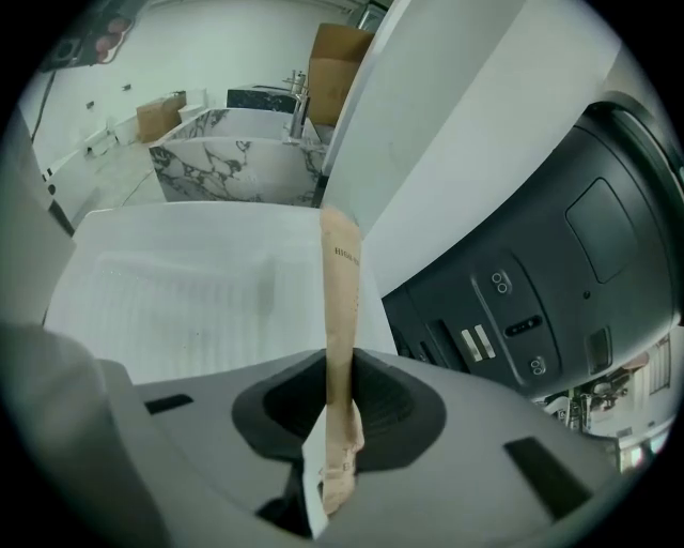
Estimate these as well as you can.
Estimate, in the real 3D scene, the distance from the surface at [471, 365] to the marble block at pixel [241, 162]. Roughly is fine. 81 centimetres.
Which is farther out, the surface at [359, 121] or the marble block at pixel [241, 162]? The marble block at pixel [241, 162].
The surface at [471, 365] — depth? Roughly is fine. 34 centimetres.
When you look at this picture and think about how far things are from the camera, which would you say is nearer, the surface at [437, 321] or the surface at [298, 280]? The surface at [298, 280].
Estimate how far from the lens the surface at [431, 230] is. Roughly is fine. 25 centimetres.
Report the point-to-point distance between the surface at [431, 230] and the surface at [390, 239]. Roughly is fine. 8 centimetres.
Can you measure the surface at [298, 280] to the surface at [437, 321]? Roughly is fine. 42 centimetres.
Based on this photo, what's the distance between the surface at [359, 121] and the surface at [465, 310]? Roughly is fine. 47 centimetres.
